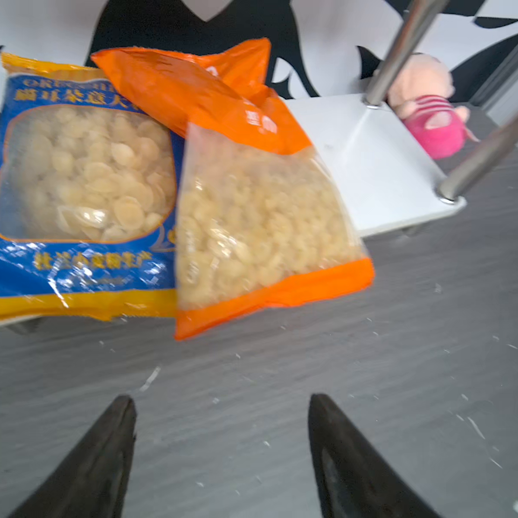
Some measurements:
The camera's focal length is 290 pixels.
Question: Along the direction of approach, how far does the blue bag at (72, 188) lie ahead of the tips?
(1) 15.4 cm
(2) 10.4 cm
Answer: 1

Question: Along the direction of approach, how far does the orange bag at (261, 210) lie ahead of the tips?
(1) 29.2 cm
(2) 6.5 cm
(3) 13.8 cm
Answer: 3

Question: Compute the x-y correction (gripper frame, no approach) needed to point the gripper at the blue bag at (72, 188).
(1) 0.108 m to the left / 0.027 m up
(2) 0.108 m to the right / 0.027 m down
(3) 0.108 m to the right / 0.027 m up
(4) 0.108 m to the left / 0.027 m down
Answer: 1

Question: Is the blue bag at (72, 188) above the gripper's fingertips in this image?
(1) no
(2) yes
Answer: 2

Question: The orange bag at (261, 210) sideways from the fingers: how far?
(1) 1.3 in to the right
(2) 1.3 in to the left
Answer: 1

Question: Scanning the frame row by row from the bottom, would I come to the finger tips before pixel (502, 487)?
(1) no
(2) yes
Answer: 1

